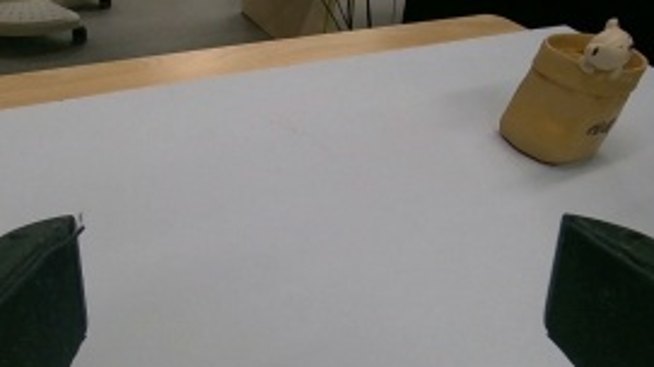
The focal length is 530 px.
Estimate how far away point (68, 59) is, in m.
1.769
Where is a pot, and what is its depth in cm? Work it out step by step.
Location: (573, 100)
Opposite edges: (531, 64), (619, 116)
Apparent size = sqrt((619 - 531)^2 + (116 - 64)^2) = 102 px
Physical size ≈ 7.4 cm
Distance = focal length * physical size / apparent size = 530 * 7.4 / 102 = 38.5 cm
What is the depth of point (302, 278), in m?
0.285
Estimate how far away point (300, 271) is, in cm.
28.9
